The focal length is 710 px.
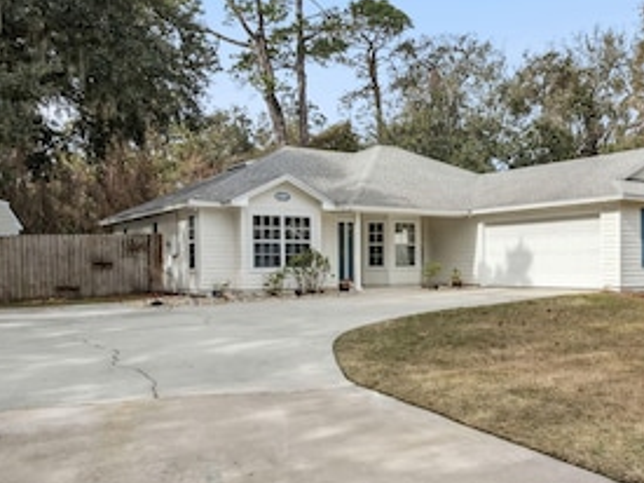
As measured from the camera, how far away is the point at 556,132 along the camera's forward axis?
3055 centimetres

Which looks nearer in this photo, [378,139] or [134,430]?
[134,430]

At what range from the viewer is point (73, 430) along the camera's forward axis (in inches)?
217

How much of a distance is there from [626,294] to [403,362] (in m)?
10.1

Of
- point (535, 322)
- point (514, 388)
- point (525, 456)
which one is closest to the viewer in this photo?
point (525, 456)

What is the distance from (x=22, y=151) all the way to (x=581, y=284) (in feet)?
49.4

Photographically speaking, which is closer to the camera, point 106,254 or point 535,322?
point 535,322

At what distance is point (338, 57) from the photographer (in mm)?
34220

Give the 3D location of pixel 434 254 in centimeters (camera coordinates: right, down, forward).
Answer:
(370, 43, 2265)

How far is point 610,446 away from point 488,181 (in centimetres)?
1939

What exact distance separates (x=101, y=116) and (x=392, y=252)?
854 centimetres

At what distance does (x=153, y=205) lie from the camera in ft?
71.5

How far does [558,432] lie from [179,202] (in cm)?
1556

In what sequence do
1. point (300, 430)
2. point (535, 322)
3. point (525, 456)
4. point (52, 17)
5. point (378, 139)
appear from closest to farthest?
point (525, 456) → point (300, 430) → point (535, 322) → point (52, 17) → point (378, 139)

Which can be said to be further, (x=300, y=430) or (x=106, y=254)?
(x=106, y=254)

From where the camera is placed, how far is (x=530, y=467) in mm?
4170

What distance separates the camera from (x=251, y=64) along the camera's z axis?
107 feet

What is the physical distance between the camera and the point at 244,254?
724 inches

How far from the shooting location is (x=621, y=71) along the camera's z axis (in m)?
30.1

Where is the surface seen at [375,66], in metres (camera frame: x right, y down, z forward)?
(2.88, -8.61, 35.79)

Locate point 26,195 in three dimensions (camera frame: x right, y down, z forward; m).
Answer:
(-10.76, -1.65, 29.69)

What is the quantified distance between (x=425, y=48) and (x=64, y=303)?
2274 centimetres

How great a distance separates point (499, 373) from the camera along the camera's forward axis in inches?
276
